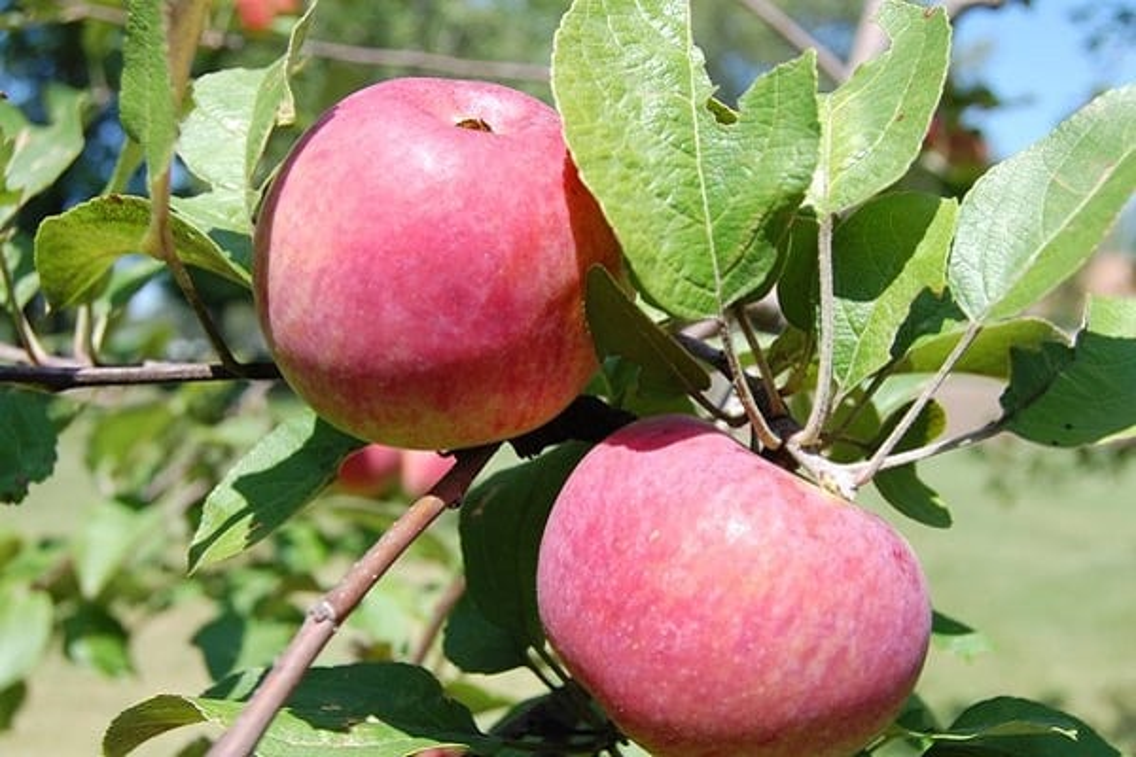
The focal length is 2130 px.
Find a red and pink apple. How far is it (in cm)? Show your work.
Pixel: (432, 264)
Endpoints: (432, 82), (432, 449)
Size in pixels = 449 − 82 = 367 px
Physical size ≈ 7.0 cm
Distance from the camera = focal length × physical size / size in pixels = 2130 × 7.0 / 367 = 40.6 cm
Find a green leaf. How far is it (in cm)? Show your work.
Pixel: (108, 241)
Endpoints: (36, 250), (243, 267)
Size in pixels = √((243 − 36)² + (267 − 250)²) = 208 px
Physical size ≈ 4.6 cm
Distance from the camera = focal length × physical size / size in pixels = 2130 × 4.6 / 208 = 47.1 cm
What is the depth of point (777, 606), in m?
0.388
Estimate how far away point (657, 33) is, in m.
0.415
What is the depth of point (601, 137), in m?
0.398
